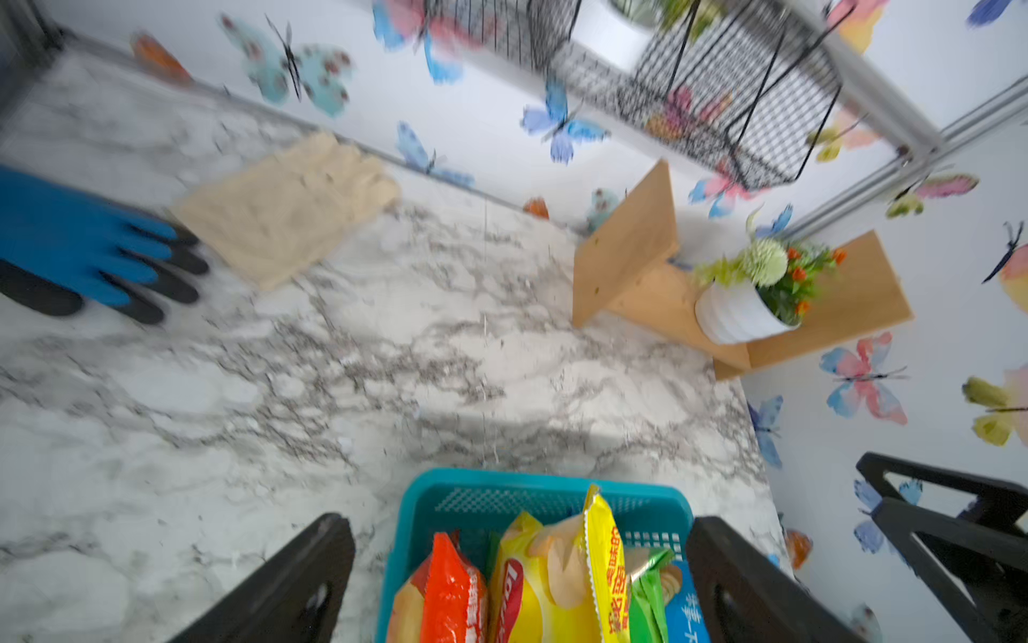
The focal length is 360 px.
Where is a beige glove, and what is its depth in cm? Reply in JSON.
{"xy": [273, 217], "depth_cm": 44.2}
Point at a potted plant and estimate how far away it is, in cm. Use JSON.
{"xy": [755, 304], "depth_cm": 54.8}
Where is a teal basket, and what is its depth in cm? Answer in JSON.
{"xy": [455, 499], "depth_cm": 36.9}
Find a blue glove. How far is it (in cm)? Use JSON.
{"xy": [112, 253], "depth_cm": 34.8}
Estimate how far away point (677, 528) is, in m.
0.43
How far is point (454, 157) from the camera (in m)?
0.59
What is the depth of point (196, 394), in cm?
35.1
